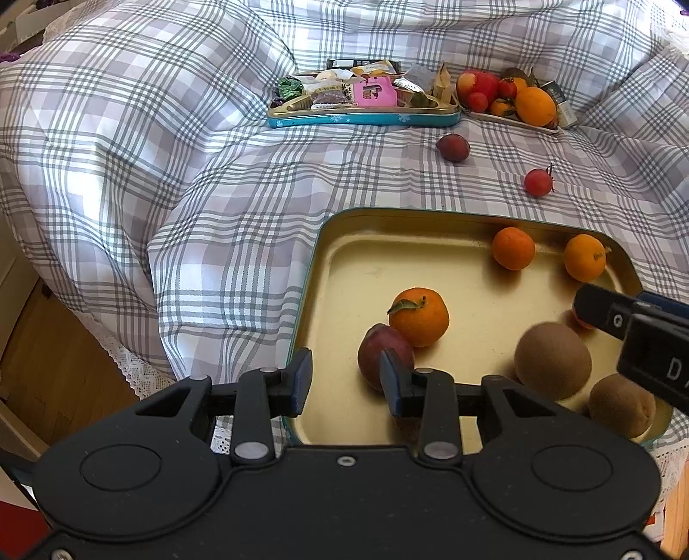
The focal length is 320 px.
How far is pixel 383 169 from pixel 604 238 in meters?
0.262

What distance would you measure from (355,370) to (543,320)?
0.162 m

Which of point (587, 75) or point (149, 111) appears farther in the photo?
point (587, 75)

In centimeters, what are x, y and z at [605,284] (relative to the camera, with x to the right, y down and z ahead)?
(26.1, 0.4, 24.8)

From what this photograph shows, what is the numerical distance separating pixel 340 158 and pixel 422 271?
197 mm

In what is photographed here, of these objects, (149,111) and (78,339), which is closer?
(149,111)

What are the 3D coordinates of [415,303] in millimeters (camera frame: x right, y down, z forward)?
(45, 15, 210)

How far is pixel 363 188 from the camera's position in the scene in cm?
34.6

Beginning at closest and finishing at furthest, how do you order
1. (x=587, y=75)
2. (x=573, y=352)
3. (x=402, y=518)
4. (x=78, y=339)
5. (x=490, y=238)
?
(x=402, y=518)
(x=573, y=352)
(x=490, y=238)
(x=587, y=75)
(x=78, y=339)

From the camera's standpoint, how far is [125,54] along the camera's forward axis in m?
0.270

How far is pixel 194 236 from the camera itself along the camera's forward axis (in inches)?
12.15

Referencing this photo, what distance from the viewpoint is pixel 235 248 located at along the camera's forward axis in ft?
0.992

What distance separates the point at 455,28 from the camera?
0.434m

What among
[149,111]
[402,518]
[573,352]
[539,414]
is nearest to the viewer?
[402,518]

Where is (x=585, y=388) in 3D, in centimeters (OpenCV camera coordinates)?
(18.8, 8.5, 19.2)

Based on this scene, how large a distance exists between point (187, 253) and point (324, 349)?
0.178 meters

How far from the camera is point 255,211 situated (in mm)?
333

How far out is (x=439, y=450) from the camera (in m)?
0.060

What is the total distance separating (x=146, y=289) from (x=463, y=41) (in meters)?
0.676

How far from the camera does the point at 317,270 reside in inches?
10.05

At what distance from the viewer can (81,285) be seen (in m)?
0.313

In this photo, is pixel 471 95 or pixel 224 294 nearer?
pixel 224 294

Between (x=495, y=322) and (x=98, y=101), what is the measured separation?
1.574 feet
